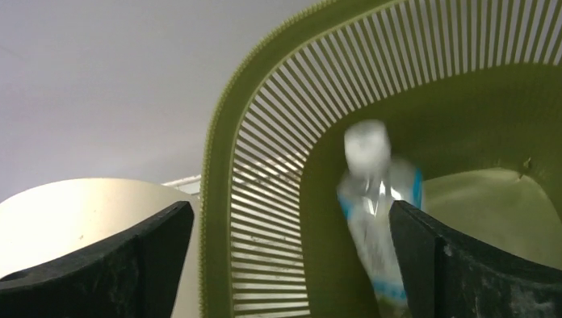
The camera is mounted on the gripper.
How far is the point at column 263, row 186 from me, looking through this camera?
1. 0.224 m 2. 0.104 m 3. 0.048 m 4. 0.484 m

1. 0.224 m

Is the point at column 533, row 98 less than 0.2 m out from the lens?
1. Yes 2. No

2. No

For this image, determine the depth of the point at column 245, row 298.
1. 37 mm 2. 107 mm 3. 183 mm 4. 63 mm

3. 183 mm

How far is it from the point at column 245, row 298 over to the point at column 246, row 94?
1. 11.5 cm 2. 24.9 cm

1. 11.5 cm

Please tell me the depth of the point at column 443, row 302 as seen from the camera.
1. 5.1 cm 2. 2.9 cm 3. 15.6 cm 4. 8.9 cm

4. 8.9 cm

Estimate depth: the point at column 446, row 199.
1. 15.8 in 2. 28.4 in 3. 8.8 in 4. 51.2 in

1. 15.8 in

